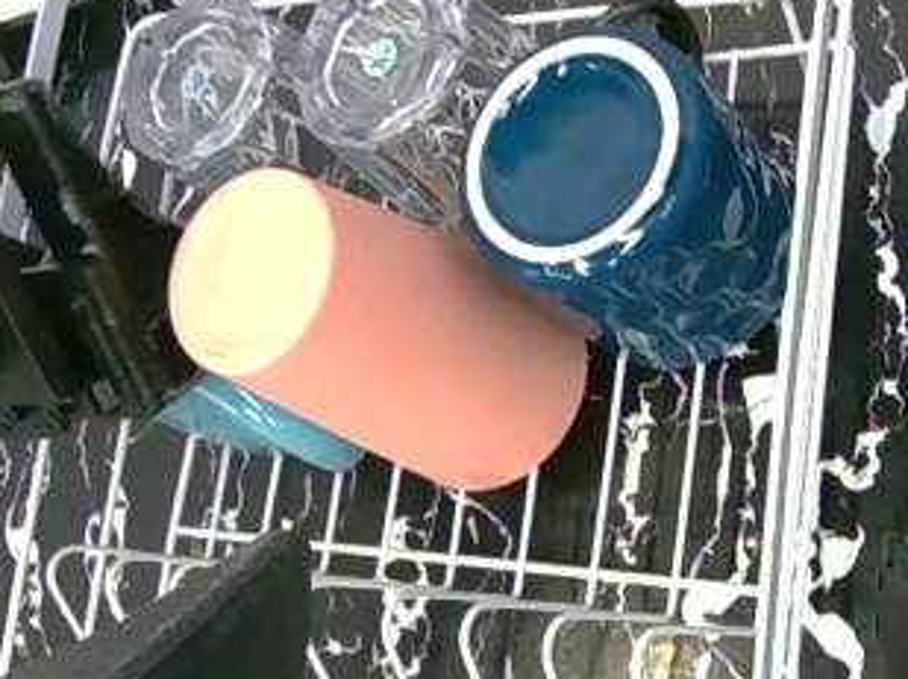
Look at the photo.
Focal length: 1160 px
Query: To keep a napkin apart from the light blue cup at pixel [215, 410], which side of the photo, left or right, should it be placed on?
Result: Right.
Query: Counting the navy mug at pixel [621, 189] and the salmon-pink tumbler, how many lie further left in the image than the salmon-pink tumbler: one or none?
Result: None.
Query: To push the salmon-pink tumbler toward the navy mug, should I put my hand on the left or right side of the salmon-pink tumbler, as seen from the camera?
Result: Left.
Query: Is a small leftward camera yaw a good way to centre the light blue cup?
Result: Yes.
